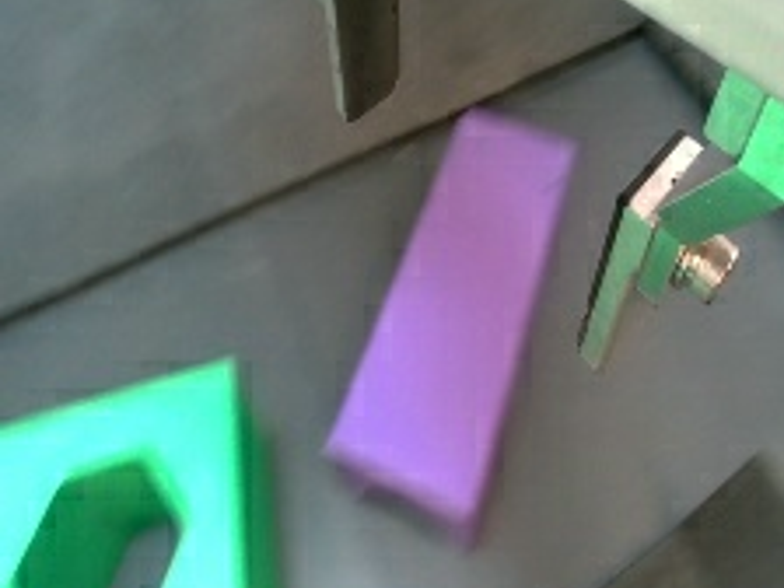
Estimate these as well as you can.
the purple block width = 2 in
